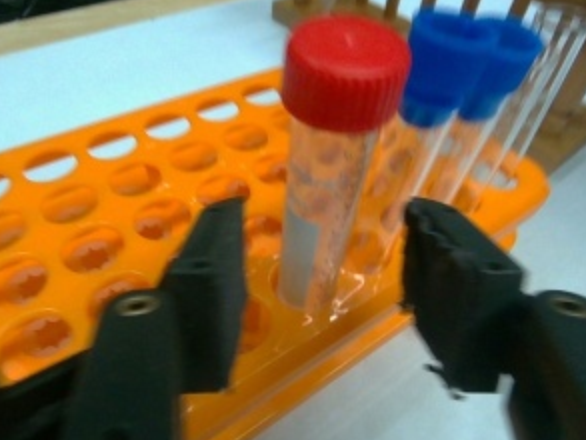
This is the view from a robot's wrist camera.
Question: Depth of the point at (525,265) from the viewer?
(A) 19.6 cm
(B) 9.6 cm
(C) 4.7 cm
Answer: (A)

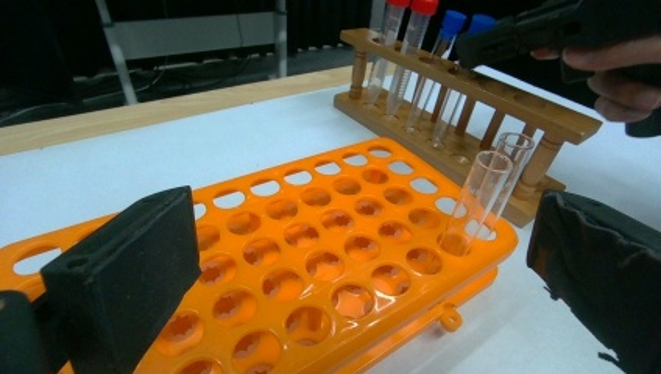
Question: Depth of the point at (36,137) from the viewer?
(A) 33.6 cm
(B) 4.8 cm
(C) 9.2 cm
(D) 17.6 cm
Answer: (A)

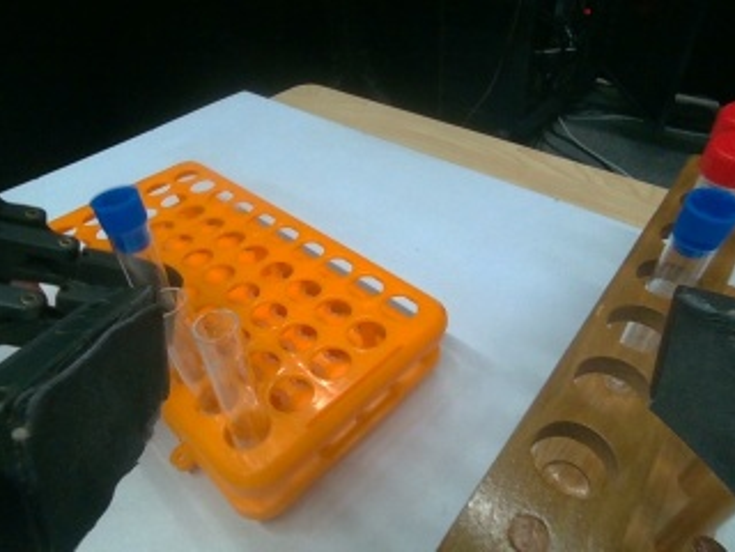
Question: Depth of the point at (345,341) from the viewer?
(A) 13.8 cm
(B) 8.5 cm
(C) 5.2 cm
(D) 22.5 cm
Answer: (D)

